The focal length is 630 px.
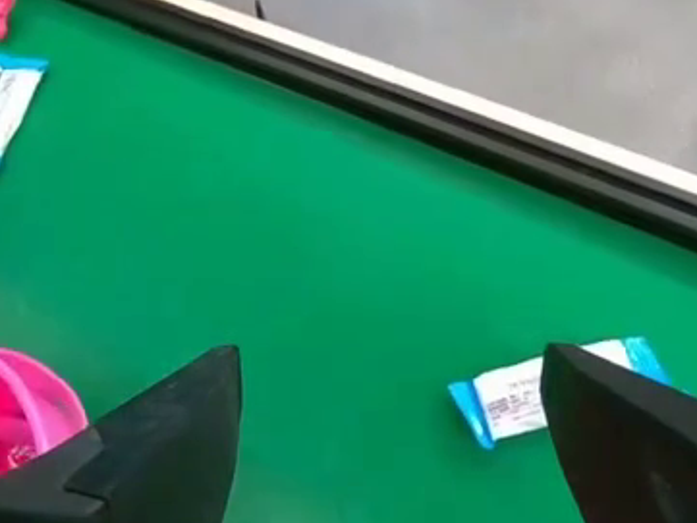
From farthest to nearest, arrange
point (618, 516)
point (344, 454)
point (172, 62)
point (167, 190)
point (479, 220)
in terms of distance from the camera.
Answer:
point (172, 62) > point (167, 190) > point (479, 220) > point (344, 454) > point (618, 516)

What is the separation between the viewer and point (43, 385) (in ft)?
0.79

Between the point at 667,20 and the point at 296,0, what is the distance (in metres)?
0.93

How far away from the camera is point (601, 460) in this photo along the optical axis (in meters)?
0.09

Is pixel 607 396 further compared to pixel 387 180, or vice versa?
pixel 387 180

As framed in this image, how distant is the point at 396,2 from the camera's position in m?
1.62

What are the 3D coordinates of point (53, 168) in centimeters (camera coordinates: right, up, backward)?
(-19.9, 6.2, -41.9)

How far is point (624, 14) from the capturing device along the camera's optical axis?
1.47 m

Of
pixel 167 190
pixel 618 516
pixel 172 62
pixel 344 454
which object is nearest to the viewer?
pixel 618 516

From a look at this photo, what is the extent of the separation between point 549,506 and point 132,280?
0.25m

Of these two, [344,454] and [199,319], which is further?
[199,319]

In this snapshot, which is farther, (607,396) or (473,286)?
(473,286)

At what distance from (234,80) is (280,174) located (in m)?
0.09

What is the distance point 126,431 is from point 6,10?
526mm

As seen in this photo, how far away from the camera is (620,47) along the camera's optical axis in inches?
56.34

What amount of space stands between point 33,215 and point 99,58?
0.13 m

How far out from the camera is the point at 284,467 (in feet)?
0.99

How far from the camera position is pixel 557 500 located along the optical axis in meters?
0.27

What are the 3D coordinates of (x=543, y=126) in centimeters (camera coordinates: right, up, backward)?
(11.0, 7.6, -35.4)

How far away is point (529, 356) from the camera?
0.30 m

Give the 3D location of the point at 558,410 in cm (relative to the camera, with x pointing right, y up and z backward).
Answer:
(3.4, -2.4, -10.0)

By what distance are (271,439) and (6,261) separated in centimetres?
21.4

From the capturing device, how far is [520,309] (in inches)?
12.40
